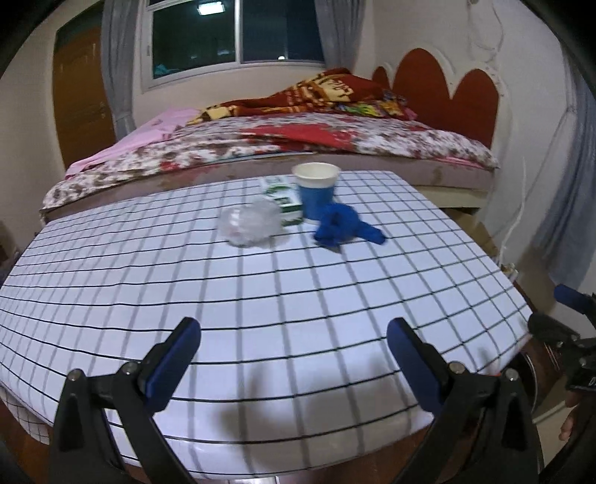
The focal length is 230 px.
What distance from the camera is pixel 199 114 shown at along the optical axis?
1.127m

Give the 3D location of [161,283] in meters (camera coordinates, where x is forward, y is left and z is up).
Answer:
(0.263, 0.171, -0.039)

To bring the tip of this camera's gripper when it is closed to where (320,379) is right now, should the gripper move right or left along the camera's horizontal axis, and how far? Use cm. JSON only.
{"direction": "right", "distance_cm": 2.5}

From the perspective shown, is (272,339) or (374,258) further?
(374,258)

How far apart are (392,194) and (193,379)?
1.546 feet

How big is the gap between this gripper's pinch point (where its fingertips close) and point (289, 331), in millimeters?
93

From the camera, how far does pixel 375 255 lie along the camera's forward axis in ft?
0.967

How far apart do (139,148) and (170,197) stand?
10.01 inches

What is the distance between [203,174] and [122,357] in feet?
1.611

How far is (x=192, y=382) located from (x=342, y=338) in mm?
146

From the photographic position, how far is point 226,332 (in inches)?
8.36

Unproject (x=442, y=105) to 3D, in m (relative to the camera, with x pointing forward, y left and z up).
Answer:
(0.880, -0.864, 0.843)

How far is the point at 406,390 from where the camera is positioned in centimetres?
15.4

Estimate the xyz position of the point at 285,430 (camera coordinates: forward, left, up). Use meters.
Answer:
(0.138, 0.005, -0.138)

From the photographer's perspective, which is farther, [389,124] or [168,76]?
[168,76]

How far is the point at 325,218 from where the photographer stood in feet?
0.986

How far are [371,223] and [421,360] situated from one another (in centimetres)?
30.8

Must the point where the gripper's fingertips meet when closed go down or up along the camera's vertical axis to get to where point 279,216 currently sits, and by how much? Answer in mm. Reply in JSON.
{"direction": "up", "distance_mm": 84}

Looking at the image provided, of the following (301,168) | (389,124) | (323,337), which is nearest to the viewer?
(323,337)

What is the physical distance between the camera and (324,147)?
57.1 cm

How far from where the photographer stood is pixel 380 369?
0.174 m

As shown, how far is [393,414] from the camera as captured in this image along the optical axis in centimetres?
14.0

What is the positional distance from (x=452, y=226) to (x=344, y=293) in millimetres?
277

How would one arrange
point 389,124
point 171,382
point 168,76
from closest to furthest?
point 171,382 < point 389,124 < point 168,76

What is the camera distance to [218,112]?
1090 millimetres

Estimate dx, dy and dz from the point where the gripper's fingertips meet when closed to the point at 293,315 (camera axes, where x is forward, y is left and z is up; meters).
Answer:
(0.098, -0.002, -0.029)
